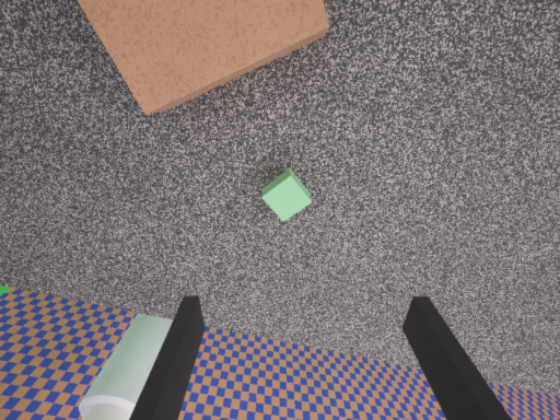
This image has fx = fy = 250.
> Compare the depth of pixel (176, 292) and the block seen at (286, 195); which is closer to the camera?
the block seen at (286, 195)
> does pixel (16, 164) exceed 6 inches in distance from the camera
Return a boolean.
true
> What is the true 3D distance from pixel (176, 292) to the block seen at (286, 195)?
6.8 inches
> Give me the direct distance from pixel (207, 58) to pixel (529, 333).
17.6 inches
> In terms of depth, which comes first from the camera: pixel (207, 58) or pixel (529, 333)?
pixel (207, 58)
> camera distance: pixel (295, 74) less than pixel (237, 242)? Return a boolean.
true
